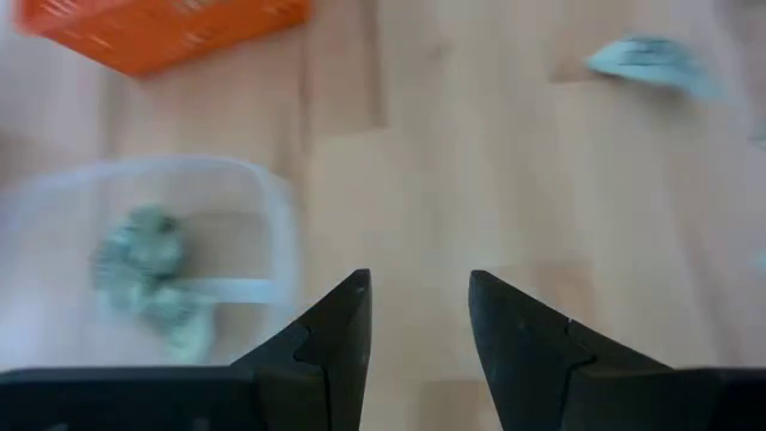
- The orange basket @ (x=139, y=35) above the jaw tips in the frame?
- Yes.
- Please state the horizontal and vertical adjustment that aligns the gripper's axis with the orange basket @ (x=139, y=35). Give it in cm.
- The sideways and vertical offset from the gripper's axis to the orange basket @ (x=139, y=35) is 14.7 cm left and 7.9 cm up.
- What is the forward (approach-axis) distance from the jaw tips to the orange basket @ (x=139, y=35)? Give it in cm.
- The approach depth from the fingertips to the orange basket @ (x=139, y=35) is about 13.6 cm.
